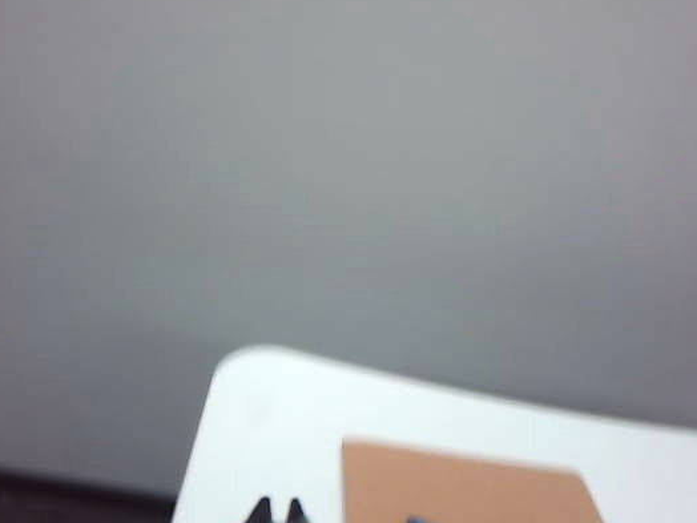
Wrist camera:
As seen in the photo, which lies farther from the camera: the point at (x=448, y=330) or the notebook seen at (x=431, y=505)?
point at (x=448, y=330)
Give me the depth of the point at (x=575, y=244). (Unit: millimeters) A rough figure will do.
831
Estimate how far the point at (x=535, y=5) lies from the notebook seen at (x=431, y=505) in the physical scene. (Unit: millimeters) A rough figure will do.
550
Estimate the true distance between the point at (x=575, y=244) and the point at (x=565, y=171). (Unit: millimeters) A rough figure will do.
110
